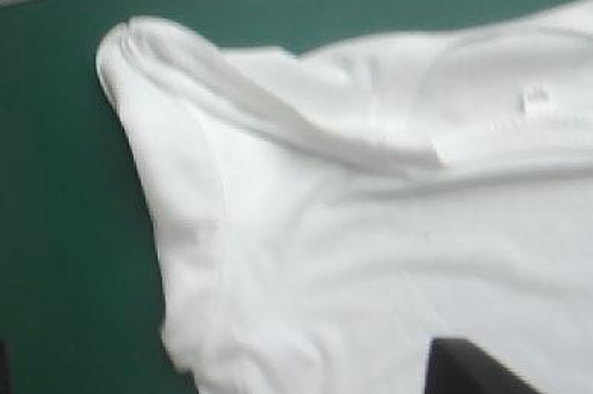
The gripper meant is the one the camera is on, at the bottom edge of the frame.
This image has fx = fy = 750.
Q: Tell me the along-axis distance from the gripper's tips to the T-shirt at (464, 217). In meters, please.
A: 0.268 m.
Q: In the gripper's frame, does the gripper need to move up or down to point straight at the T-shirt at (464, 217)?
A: Down.
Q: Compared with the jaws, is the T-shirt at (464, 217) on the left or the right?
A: Right.
